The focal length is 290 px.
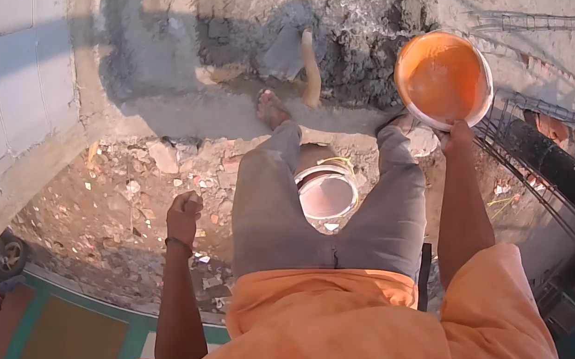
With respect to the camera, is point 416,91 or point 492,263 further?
point 416,91

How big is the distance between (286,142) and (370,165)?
0.647 meters

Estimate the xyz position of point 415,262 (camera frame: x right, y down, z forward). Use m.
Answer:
(0.256, 0.173, 0.518)

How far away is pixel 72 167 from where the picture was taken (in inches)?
55.08

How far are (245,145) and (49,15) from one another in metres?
1.004

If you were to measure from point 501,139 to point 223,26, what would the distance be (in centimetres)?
137.6

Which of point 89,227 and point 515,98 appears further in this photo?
point 89,227

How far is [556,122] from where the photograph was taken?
1.093 m

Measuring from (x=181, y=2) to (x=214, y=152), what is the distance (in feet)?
2.342

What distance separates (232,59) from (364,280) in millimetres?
1039

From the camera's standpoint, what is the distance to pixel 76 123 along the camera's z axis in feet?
2.867

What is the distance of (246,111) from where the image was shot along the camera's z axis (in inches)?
42.13

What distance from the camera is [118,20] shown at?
899mm

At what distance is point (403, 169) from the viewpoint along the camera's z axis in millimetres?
687

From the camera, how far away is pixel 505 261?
0.820 ft

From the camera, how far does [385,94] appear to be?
3.493 feet

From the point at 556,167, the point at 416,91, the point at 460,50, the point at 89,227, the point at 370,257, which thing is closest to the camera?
the point at 370,257

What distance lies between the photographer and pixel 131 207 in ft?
5.149

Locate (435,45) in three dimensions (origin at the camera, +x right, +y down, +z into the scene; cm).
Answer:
(38.0, -33.7, 59.7)

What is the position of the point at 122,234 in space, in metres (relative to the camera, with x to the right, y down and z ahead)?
(-1.140, 0.402, 1.710)

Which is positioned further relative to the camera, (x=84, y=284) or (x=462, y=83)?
(x=84, y=284)

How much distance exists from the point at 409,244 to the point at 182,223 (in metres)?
0.450

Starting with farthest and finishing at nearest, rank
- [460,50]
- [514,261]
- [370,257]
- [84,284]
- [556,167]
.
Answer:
[84,284], [556,167], [460,50], [370,257], [514,261]
